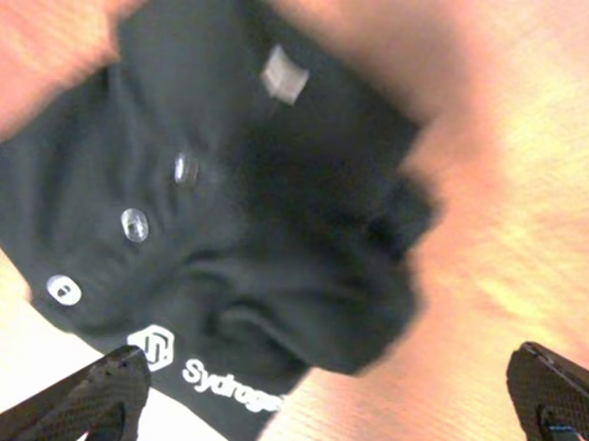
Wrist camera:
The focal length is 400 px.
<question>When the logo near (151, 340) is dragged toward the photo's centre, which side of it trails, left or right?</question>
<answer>Left.</answer>
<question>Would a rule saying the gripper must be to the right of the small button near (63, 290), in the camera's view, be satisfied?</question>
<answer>Yes.</answer>
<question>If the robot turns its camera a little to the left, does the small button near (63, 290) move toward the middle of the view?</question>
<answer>Yes.</answer>
